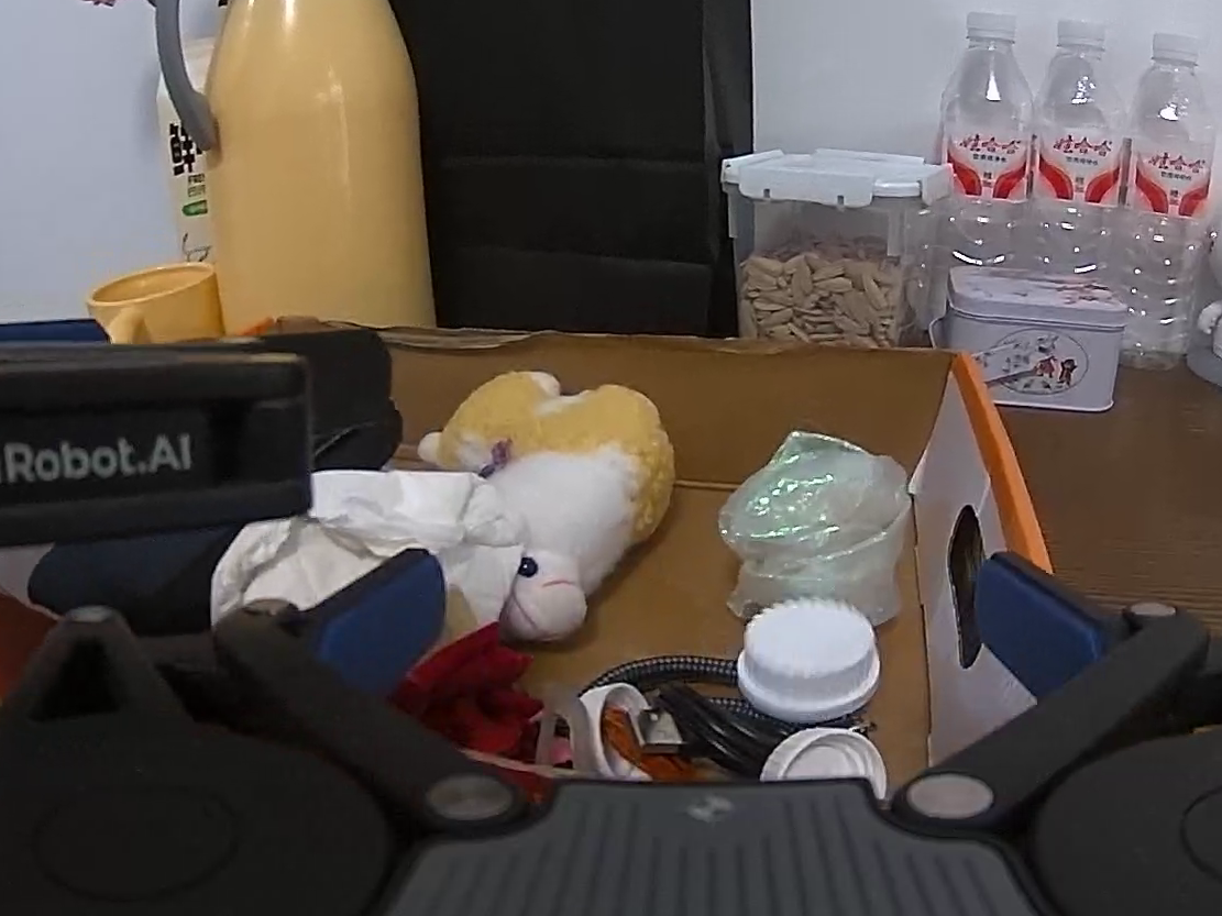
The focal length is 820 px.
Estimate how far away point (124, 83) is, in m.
0.718
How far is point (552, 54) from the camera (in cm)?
47.9
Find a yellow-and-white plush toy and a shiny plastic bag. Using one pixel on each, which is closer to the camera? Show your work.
Yellow-and-white plush toy: pixel (586, 465), depth ≈ 27.5 cm
Shiny plastic bag: pixel (818, 525), depth ≈ 24.3 cm
Compare the depths: 24.3 < 27.5
Closer: shiny plastic bag
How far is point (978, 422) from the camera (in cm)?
26.6
